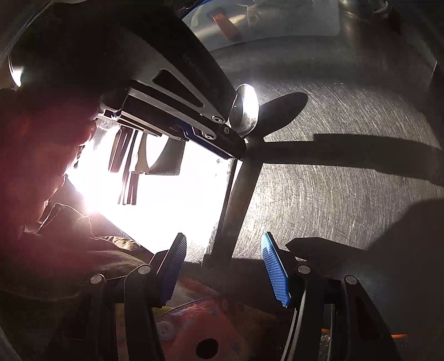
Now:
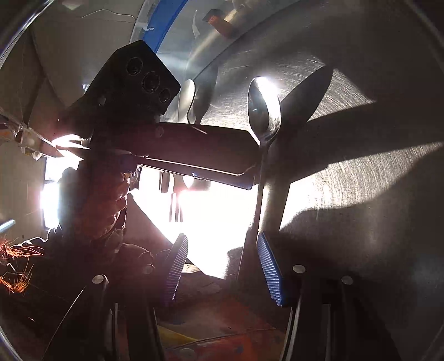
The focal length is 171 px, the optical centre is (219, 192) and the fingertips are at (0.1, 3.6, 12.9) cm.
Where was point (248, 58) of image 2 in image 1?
[241, 63]
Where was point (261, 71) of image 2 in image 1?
[248, 78]
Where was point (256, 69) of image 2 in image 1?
[244, 75]
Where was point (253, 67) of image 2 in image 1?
[240, 72]
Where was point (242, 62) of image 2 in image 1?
[233, 65]
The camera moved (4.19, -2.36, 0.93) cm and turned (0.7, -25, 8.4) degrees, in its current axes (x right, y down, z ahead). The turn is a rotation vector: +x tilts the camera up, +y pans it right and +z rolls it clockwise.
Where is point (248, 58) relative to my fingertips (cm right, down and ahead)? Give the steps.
Same point in image 1: (241, 63)
Lens distortion: too large to triangulate
Estimated depth ≈ 14.7 cm
Right of the camera ≈ 3.3 cm
Down from the camera ≈ -15.1 cm
Offset = (right, down, depth) − fingertips = (3.3, -15.1, 14.7) − (0.1, 3.6, 12.9) = (3.2, -18.7, 1.8) cm
If I closed now, would that point be between the fingertips? no
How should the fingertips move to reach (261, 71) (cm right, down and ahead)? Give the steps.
Same point in image 1: (248, 78)
Lens distortion: too large to triangulate
Estimated depth ≈ 13.3 cm
Right of the camera ≈ 4.1 cm
Down from the camera ≈ -11.8 cm
Offset = (right, down, depth) − fingertips = (4.1, -11.8, 13.3) − (0.1, 3.6, 12.9) = (4.0, -15.4, 0.4) cm
If I closed now, would that point be between the fingertips? no
